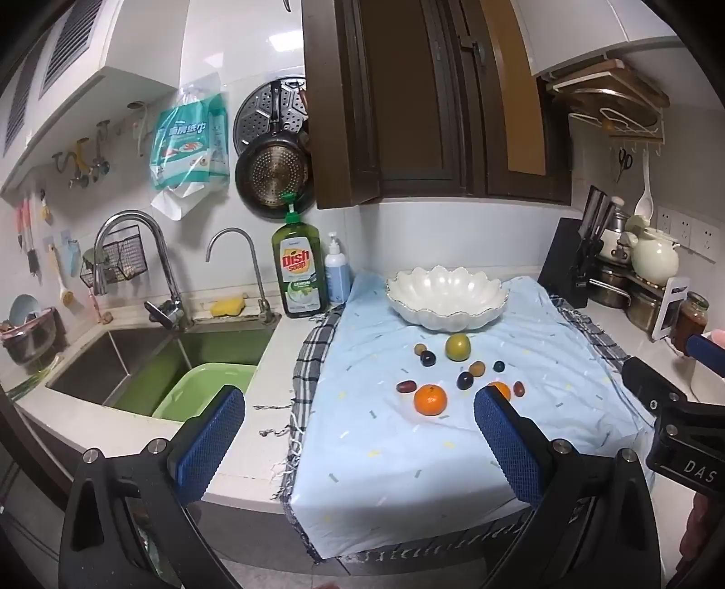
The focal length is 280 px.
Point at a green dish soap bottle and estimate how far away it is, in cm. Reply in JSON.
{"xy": [295, 242], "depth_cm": 59.4}
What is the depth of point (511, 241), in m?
0.711
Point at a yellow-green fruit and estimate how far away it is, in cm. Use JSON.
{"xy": [456, 344], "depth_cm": 45.5}
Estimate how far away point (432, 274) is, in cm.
72.4
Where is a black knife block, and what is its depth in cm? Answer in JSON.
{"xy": [565, 272], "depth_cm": 58.6}
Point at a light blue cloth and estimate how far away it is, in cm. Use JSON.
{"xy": [384, 473], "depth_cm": 28.2}
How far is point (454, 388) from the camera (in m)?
0.407
